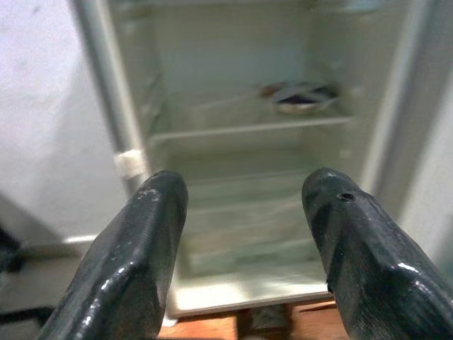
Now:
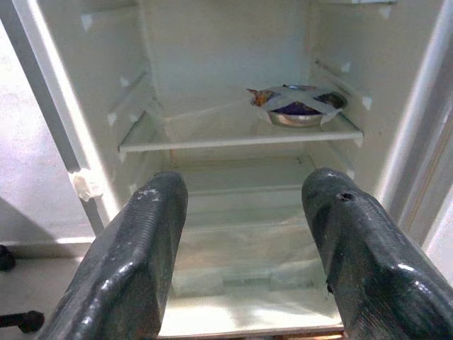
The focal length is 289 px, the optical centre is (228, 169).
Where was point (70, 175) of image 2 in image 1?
[116, 157]
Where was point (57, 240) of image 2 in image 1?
[66, 238]
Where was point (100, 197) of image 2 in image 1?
[139, 176]
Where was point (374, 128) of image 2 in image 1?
[363, 113]
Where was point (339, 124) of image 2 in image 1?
[332, 110]
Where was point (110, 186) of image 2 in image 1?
[148, 167]
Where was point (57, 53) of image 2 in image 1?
[115, 53]
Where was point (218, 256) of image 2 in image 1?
[230, 235]
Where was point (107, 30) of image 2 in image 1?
[138, 35]
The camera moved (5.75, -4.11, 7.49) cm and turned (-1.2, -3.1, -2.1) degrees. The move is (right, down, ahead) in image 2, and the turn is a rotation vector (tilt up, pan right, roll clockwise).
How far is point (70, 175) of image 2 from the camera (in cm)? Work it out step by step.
In image 1: (116, 157)
Lens distortion: small
Corrected for the turn = (116, 157) rotated by (1.2, 3.1, 2.1) degrees = (134, 147)
Disparity in x = 134 − 70 = 64 px
Pixels from centre = 134 − 228 = -94 px
Depth = (focal length × move right − pixels from centre × move ahead) ÷ disparity = (289 × 5.75 − (-94) × 7.49) ÷ 64 = (1661.75 − (-704.06)) ÷ 64 = 2365.81 ÷ 64 = 37.0 cm
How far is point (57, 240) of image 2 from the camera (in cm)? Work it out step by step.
In image 1: (66, 238)
Lens distortion: small
Corrected for the turn = (66, 238) rotated by (1.2, 3.1, 2.1) degrees = (84, 224)
Disparity in x = 84 − 57 = 27 px
Pixels from centre = 84 − 228 = -144 px
Depth = (focal length × move right − pixels from centre × move ahead) ÷ disparity = (289 × 5.75 − (-144) × 7.49) ÷ 27 = (1661.75 − (-1078.56)) ÷ 27 = 2740.31 ÷ 27 = 101.5 cm
